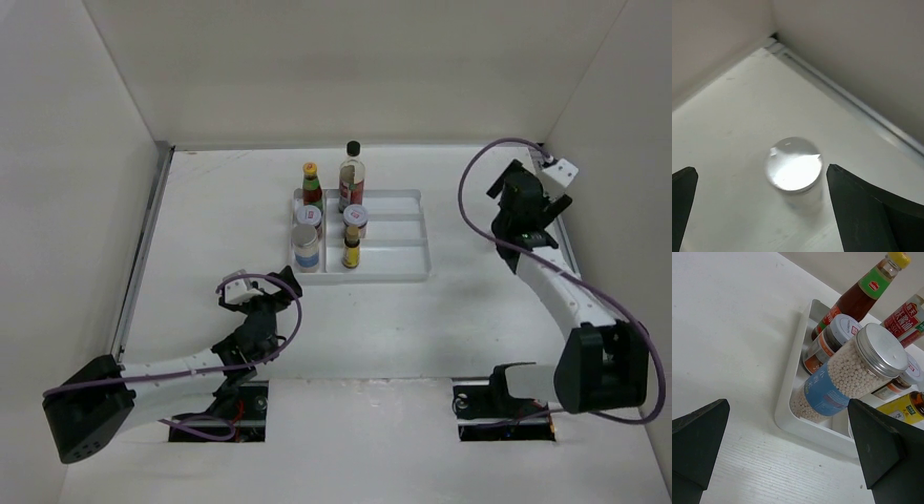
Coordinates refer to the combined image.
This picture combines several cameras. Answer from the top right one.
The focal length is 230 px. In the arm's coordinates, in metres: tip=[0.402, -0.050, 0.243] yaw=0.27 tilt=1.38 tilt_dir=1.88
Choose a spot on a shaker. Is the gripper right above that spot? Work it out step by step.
Shaker: at (794, 165)
Where the gripper would land: (801, 224)
Gap right in the picture ~ 0.012 m (measured parallel to the ground, though from here the point appears left of the landing spot)
Gap up in the picture ~ 0.033 m
Picture right, in the arm's axes = (cos(yaw), sin(yaw)) = (cos(0.27), sin(0.27)) = (0.964, 0.267)
Picture up, in the arm's axes = (-sin(yaw), cos(yaw)) = (-0.267, 0.964)
Move = gap right * picture right + gap up * picture up = 0.012 * (0.964, 0.267) + 0.033 * (-0.267, 0.964) = (0.003, 0.035) m
New position = tip + move = (0.402, -0.050) + (0.003, 0.035) = (0.405, -0.015) m
Length of the move = sqrt(0.003**2 + 0.035**2) = 0.035 m
Lined up (within 0.02 m)? 0.035 >= 0.02, so no
